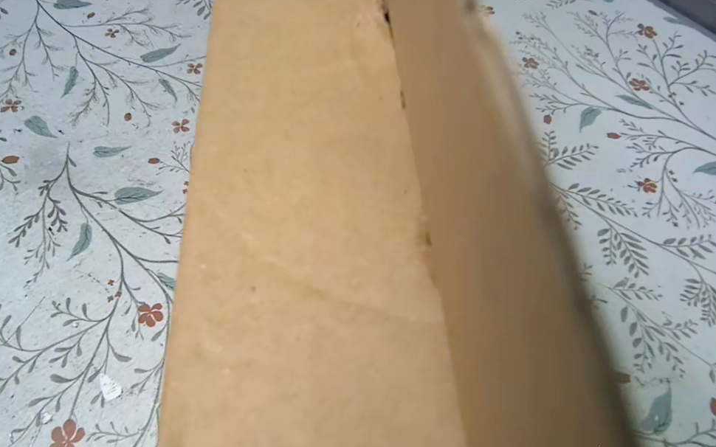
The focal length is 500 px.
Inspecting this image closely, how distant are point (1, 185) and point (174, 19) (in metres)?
0.200

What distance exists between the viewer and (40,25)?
42.7 centimetres

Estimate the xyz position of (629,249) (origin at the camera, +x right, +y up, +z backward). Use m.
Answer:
(0.179, -0.017, -0.339)

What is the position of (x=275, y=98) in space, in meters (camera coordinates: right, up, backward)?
(-0.019, 0.026, -0.114)

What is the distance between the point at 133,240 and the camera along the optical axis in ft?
1.031

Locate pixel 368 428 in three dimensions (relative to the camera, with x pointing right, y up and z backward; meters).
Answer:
(0.001, -0.028, -0.072)

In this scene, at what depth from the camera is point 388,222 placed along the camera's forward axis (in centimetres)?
9.1

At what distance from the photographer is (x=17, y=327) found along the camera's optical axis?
0.276m

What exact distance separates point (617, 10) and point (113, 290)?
1.621 ft

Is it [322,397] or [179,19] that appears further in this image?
[179,19]

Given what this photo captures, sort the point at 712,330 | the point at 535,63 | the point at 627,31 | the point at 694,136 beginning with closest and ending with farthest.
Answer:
the point at 712,330
the point at 694,136
the point at 535,63
the point at 627,31

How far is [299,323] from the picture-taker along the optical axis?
8.2cm

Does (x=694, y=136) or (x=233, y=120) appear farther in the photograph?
(x=694, y=136)

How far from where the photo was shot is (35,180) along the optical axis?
335 mm

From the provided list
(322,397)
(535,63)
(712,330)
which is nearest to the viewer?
(322,397)

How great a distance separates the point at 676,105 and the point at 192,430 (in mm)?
464

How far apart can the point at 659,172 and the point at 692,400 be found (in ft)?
0.539

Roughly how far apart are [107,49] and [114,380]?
0.277 meters

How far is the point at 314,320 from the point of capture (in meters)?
0.082

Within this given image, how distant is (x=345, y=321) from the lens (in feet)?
0.268

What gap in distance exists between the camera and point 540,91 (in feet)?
1.388

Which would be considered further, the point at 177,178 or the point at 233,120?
the point at 177,178
